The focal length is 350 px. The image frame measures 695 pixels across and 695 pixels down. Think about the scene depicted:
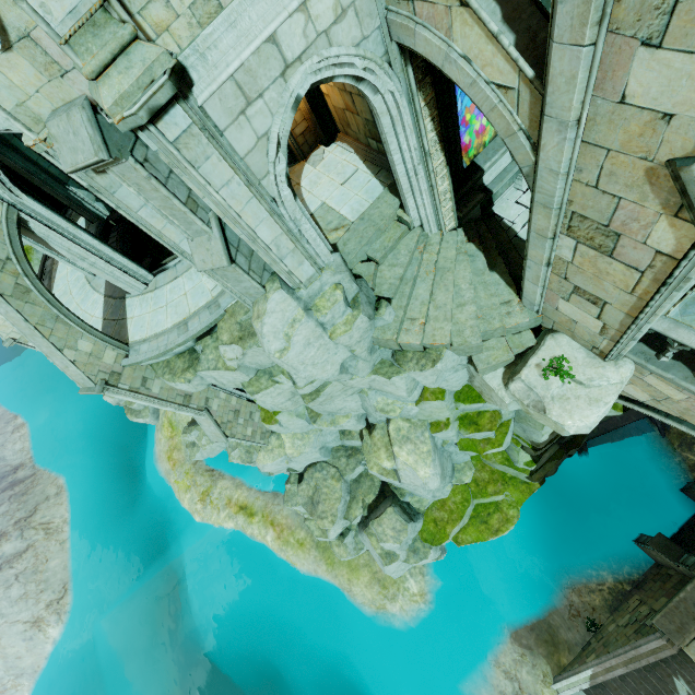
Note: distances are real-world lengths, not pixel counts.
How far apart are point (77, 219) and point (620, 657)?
30665 millimetres

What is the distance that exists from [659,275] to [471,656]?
68.9 feet

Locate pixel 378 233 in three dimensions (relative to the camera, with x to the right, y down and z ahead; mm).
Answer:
(912, -3339, 10227)

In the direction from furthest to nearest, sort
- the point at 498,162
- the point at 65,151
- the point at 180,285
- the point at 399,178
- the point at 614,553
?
1. the point at 614,553
2. the point at 180,285
3. the point at 498,162
4. the point at 399,178
5. the point at 65,151

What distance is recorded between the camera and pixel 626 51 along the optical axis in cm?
369

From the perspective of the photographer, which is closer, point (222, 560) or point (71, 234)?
point (71, 234)

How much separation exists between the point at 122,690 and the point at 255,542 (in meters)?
16.1

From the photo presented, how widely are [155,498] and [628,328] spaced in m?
35.0

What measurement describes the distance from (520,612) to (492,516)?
5.42 m

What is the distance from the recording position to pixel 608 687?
13.7m

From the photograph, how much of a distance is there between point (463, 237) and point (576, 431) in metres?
6.05

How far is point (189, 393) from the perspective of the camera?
49.4 feet

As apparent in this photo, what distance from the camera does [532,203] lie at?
643 cm

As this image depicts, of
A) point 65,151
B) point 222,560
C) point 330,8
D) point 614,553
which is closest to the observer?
point 65,151

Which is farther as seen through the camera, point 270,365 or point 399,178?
point 270,365

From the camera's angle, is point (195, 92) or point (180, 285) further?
point (180, 285)

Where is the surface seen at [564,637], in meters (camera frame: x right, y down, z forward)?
(9.95, 13.30, 16.03)

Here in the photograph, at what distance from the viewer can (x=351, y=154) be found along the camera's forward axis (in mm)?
11875

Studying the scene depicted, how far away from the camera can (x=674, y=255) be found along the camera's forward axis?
5.07 metres

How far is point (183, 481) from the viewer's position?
2752cm

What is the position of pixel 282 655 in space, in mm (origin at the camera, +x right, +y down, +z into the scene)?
(-4230, 20027, 22766)

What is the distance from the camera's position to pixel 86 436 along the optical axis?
36.2 meters

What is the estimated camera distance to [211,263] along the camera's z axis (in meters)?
7.02
